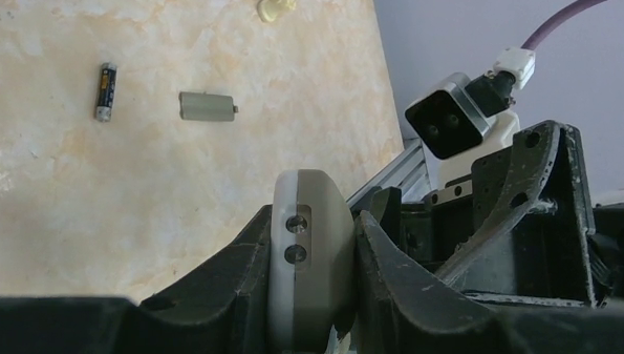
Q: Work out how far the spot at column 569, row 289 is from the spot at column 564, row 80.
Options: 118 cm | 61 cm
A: 61 cm
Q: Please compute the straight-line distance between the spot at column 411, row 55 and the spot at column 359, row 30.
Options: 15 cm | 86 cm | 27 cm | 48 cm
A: 15 cm
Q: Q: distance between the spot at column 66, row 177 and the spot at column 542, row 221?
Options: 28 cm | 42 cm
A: 28 cm
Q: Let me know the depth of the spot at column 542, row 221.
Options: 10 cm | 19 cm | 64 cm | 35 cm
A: 19 cm
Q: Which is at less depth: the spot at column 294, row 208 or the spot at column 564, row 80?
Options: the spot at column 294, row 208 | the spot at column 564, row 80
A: the spot at column 294, row 208
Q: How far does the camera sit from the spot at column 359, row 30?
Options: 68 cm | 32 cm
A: 68 cm
